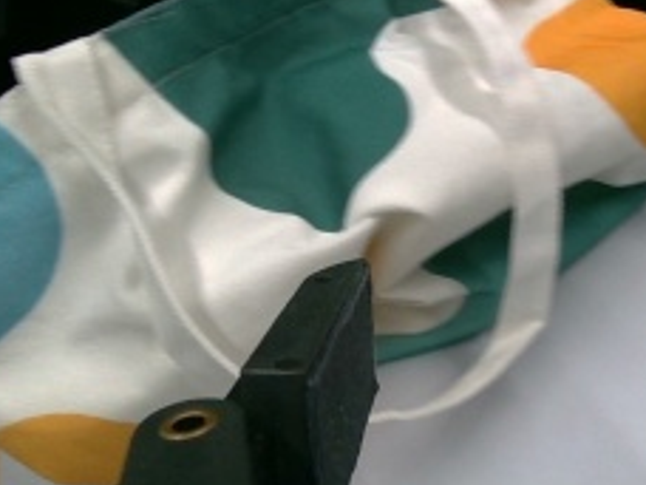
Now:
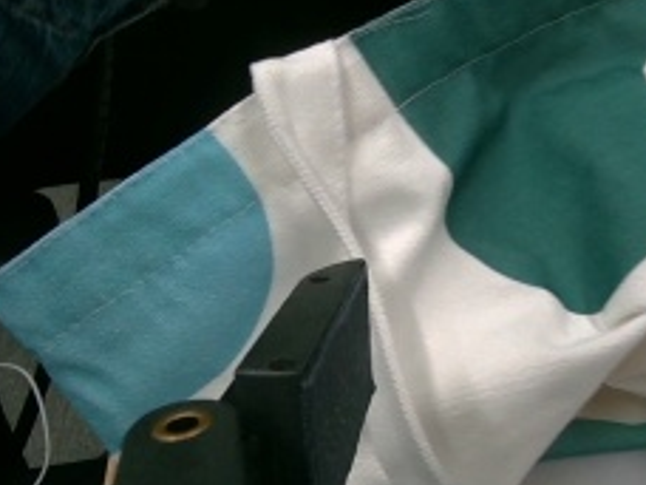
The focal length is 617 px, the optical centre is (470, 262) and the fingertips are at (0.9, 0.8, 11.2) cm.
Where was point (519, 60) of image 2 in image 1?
[265, 48]
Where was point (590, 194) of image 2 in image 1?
[328, 142]
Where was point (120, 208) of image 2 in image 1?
out of view
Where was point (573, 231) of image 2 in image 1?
[320, 172]
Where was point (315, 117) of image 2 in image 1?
[78, 97]
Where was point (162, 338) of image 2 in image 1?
out of view
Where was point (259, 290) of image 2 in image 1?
[51, 238]
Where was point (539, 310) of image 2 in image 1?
[290, 228]
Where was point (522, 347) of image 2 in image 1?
[274, 254]
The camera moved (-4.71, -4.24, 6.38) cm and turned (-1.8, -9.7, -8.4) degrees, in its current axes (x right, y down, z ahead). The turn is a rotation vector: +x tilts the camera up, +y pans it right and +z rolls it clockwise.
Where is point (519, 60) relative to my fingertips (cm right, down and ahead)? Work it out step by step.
In image 1: (265, 48)
Lens distortion: small
Without the rotation = (265, 48) rotated by (1.8, 9.7, 8.4) degrees = (407, 15)
Shift in x = 407 - 519 = -112 px
Pixels from centre = 407 - 470 = -63 px
Depth = (focal length * move right - pixels from centre * move ahead) / shift = (617 * (-4.71) - (-63) * 6.38) / (-112) = (-2906.07 - (-401.94)) / (-112) = -2504.13 / (-112) = 22.4 cm
Right of the camera = (x - centre x) * depth / focal length = (519 - 470) * 22.4 / 617 = 1.8 cm
Down from the camera = (y - centre y) * depth / focal length = (60 - 262) * 22.4 / 617 = -7.3 cm
Offset = (right, down, depth) - fingertips = (1.8, -7.3, 22.4) - (0.9, 0.8, 11.2) = (0.9, -8.1, 11.2) cm
Between the fingers? no
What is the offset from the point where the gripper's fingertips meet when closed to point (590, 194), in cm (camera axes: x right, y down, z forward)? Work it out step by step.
In image 1: (328, 142)
Lens distortion: small
Without the rotation = (328, 142) rotated by (1.8, 9.7, 8.4) degrees = (454, 113)
Shift in x = 454 - 590 = -136 px
Pixels from centre = 454 - 470 = -16 px
Depth = (focal length * move right - pixels from centre * move ahead) / shift = (617 * (-4.71) - (-16) * 6.38) / (-136) = (-2906.07 - (-102.08)) / (-136) = -2803.99 / (-136) = 20.6 cm
Right of the camera = (x - centre x) * depth / focal length = (590 - 470) * 20.6 / 617 = 4.0 cm
Down from the camera = (y - centre y) * depth / focal length = (194 - 262) * 20.6 / 617 = -2.3 cm
Offset = (right, down, depth) - fingertips = (4.0, -2.3, 20.6) - (0.9, 0.8, 11.2) = (3.1, -3.1, 9.4) cm
Between the fingers? no
